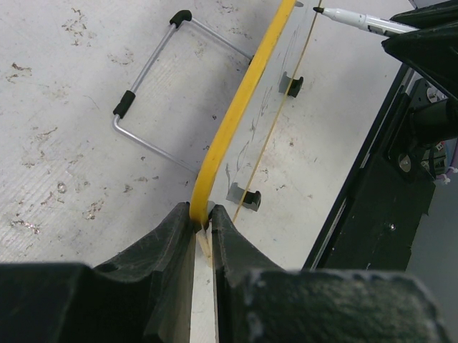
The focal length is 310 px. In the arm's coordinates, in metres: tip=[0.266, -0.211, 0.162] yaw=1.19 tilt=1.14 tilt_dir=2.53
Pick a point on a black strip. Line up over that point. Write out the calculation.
Black strip: pixel (122, 107)
Spot straight below the gripper: (132, 222)
Error right in the image ~ -0.018 m
Error up in the image ~ 0.107 m
Image right, in the arm's axes = (cos(yaw), sin(yaw)) = (cos(1.19), sin(1.19)) = (0.372, 0.928)
Image up, in the arm's axes = (-sin(yaw), cos(yaw)) = (-0.928, 0.372)
Move = error right * image right + error up * image up = -0.018 * (0.372, 0.928) + 0.107 * (-0.928, 0.372) = (-0.106, 0.023) m
New position = tip + move = (0.266, -0.211) + (-0.106, 0.023) = (0.160, -0.188) m
Length of the move = sqrt((-0.106)**2 + 0.023**2) = 0.108 m
Lined up already (within 0.02 m)? 0.108 >= 0.02, so no
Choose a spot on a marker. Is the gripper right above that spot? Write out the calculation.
Marker: pixel (385, 28)
Spot straight below the gripper: (132, 222)
Error right in the image ~ 0.128 m
Error up in the image ~ 0.131 m
Image right, in the arm's axes = (cos(yaw), sin(yaw)) = (cos(1.19), sin(1.19)) = (0.372, 0.928)
Image up, in the arm's axes = (-sin(yaw), cos(yaw)) = (-0.928, 0.372)
Move = error right * image right + error up * image up = 0.128 * (0.372, 0.928) + 0.131 * (-0.928, 0.372) = (-0.074, 0.168) m
New position = tip + move = (0.266, -0.211) + (-0.074, 0.168) = (0.192, -0.043) m
Length of the move = sqrt((-0.074)**2 + 0.168**2) = 0.184 m
Lined up (within 0.02 m)? 0.184 >= 0.02, so no
